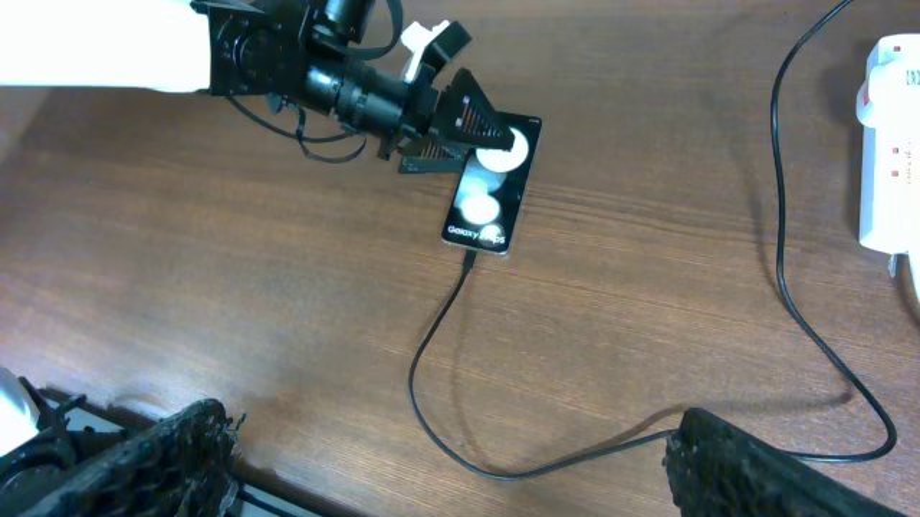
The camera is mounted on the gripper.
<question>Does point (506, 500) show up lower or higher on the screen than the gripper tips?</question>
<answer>In the frame, point (506, 500) appears lower than the gripper tips.</answer>
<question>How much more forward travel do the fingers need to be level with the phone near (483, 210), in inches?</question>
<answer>Still 15.5 inches.</answer>
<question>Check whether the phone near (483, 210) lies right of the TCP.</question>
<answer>yes</answer>
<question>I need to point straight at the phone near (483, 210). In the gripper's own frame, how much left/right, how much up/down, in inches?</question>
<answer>Go 1.0 inches to the right and 3.4 inches down.</answer>
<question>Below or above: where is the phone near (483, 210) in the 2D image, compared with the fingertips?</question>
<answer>The phone near (483, 210) appears above the fingertips in the 2D image.</answer>
